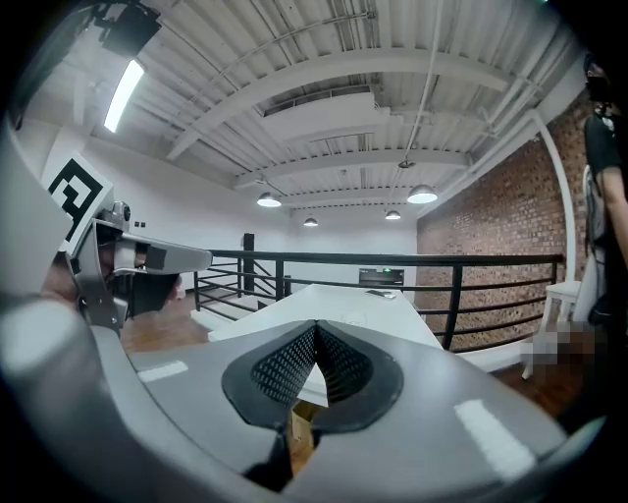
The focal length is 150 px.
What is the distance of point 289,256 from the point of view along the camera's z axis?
1227mm

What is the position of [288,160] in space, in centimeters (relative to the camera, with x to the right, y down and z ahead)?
(-62.4, -201.6, 308.9)

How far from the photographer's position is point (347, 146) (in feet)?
8.333

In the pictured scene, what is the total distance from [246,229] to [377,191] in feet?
14.252

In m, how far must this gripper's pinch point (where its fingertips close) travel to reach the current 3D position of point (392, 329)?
0.415

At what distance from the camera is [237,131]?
2.035m

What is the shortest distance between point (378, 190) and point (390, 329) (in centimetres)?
481.9

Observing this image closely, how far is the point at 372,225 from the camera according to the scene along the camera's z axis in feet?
18.886

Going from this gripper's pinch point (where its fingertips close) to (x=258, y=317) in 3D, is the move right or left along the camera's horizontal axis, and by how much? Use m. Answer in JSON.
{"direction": "left", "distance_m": 0.190}

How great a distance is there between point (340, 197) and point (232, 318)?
4491 millimetres

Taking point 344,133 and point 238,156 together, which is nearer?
point 344,133

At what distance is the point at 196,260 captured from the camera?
0.130m

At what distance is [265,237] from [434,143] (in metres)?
5.494

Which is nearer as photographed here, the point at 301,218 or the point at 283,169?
the point at 283,169

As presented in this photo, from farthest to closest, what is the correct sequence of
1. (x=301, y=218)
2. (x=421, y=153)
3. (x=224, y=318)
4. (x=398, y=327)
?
(x=301, y=218) > (x=421, y=153) > (x=224, y=318) > (x=398, y=327)

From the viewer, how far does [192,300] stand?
7.779 ft

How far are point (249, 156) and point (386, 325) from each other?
12.420 ft

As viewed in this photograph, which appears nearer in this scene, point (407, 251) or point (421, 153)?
point (421, 153)

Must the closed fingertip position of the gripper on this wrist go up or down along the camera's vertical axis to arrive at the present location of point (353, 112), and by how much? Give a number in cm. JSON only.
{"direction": "up", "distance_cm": 169.8}

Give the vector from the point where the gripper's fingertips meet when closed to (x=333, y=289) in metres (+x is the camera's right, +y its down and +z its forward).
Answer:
(0.115, 0.208, 0.815)

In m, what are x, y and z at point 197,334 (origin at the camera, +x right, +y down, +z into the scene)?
(-1.473, 1.073, 1.397)

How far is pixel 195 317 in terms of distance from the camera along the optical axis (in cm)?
160.6

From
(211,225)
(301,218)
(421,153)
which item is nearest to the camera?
(421,153)

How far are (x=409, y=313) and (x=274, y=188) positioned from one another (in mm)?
5126

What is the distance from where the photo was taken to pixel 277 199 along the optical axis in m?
3.079

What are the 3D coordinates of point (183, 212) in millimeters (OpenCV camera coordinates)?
(-2906, -778, 2547)

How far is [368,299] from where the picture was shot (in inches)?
27.53
